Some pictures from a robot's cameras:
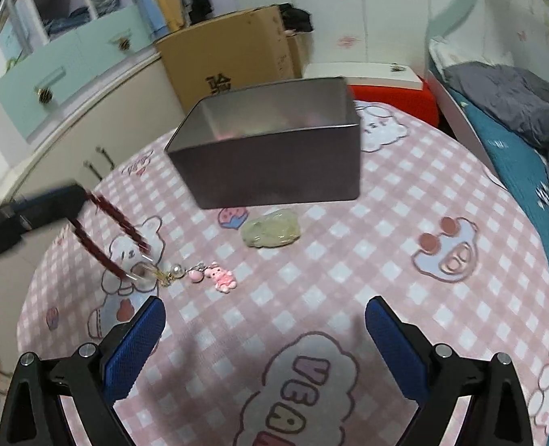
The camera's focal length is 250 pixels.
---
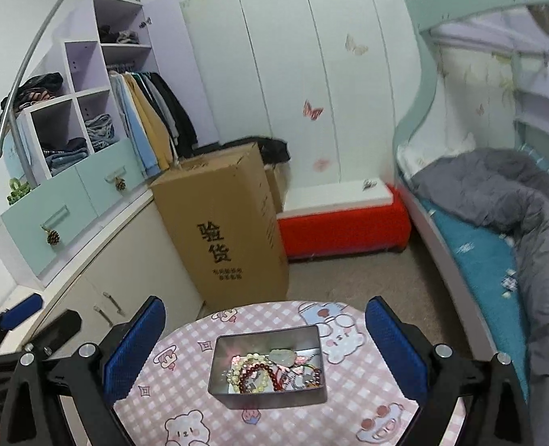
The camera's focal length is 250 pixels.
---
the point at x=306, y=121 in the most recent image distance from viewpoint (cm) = 141.1
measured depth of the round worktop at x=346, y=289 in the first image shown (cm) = 14.8
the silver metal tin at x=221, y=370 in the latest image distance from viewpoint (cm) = 29.4
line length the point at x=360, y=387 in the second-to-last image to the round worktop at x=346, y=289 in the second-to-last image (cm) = 6.2
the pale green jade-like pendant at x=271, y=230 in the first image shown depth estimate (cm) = 17.9
